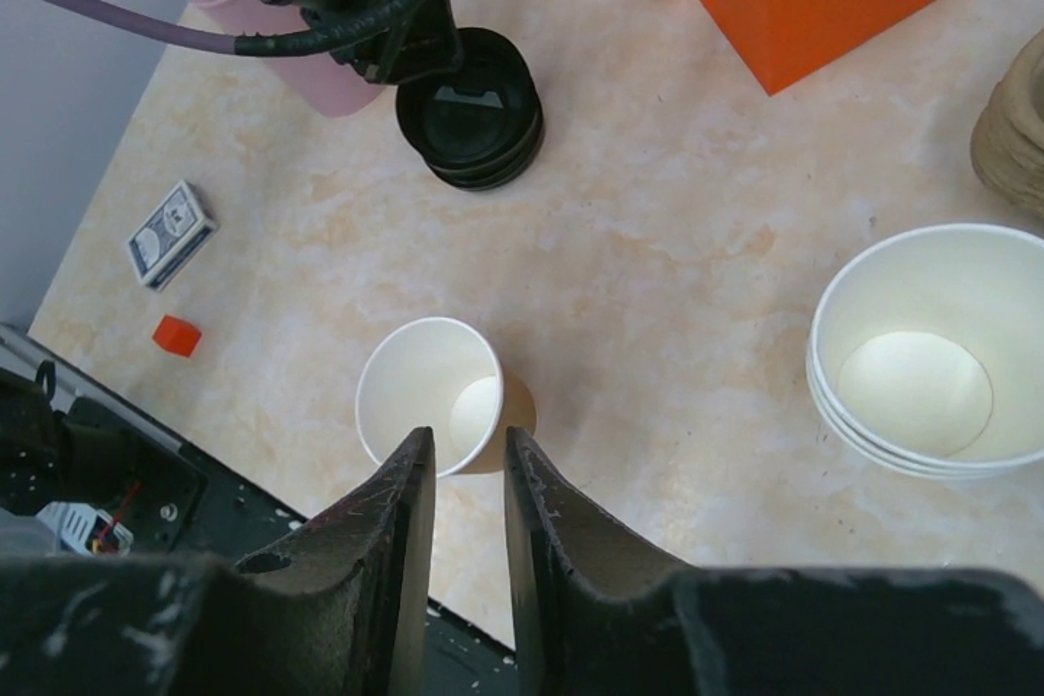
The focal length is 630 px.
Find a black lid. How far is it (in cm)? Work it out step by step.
Location: (470, 119)
Endpoints: (427, 161), (525, 67)
Size in pixels = √((525 − 427)² + (161 − 67)²) = 136 px
True size ≈ 8.9 cm
Distance from the camera = focal length × true size ÷ size in pixels = 630 × 8.9 ÷ 136 = 41.2 cm
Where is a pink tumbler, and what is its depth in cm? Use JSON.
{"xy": [325, 80], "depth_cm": 50.7}
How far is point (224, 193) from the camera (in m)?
0.589
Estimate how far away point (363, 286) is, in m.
0.487
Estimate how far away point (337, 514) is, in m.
0.093
